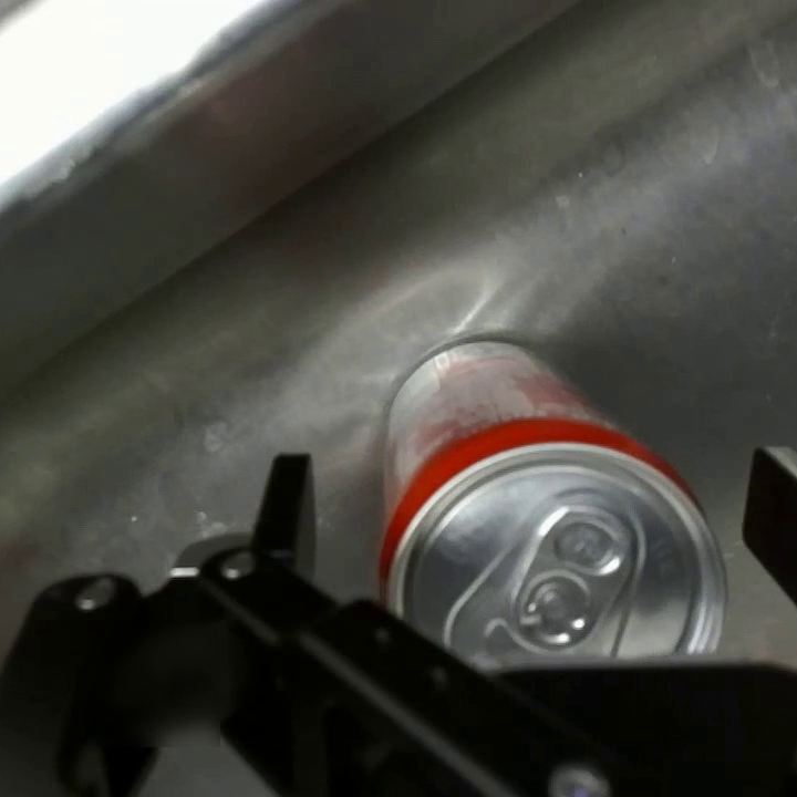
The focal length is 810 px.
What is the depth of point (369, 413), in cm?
23.5
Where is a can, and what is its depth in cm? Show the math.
Pixel: (550, 551)
Opposite edges: (386, 511), (689, 489)
Span in the image = sqrt((689 - 386)^2 + (511 - 489)^2) = 304 px
Physical span ≈ 5.2 cm
Distance = focal length * physical span / span in the image = 810 * 5.2 / 304 = 13.9 cm
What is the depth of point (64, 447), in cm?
23.4
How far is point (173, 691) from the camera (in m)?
0.12
